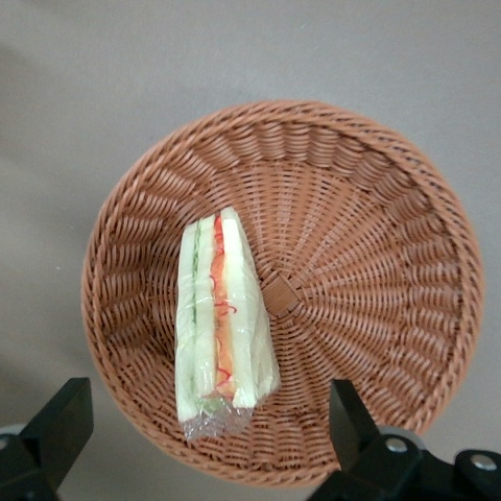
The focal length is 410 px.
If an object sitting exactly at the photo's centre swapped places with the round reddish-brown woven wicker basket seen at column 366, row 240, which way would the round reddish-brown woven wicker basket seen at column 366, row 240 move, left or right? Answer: Left.
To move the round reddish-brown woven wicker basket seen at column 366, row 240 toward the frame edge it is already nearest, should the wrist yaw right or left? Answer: Left.
